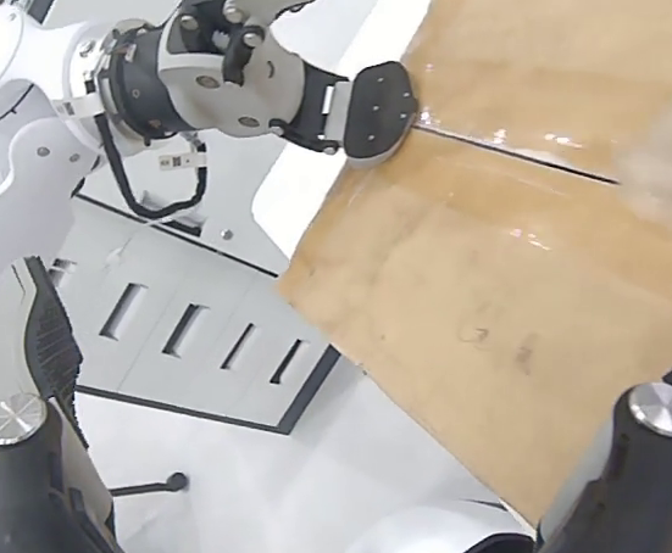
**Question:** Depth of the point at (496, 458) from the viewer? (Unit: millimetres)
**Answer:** Its depth is about 220 mm.

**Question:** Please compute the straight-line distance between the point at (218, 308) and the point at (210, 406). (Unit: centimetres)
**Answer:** Somewhere around 24.4 cm.

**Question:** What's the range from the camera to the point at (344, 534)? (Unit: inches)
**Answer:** It's about 48.9 in away.

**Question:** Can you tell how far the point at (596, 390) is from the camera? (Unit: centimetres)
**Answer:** Roughly 20.2 cm.

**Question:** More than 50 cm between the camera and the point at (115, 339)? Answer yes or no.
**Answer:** Yes.

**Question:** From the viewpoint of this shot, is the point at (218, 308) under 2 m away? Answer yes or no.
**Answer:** Yes.

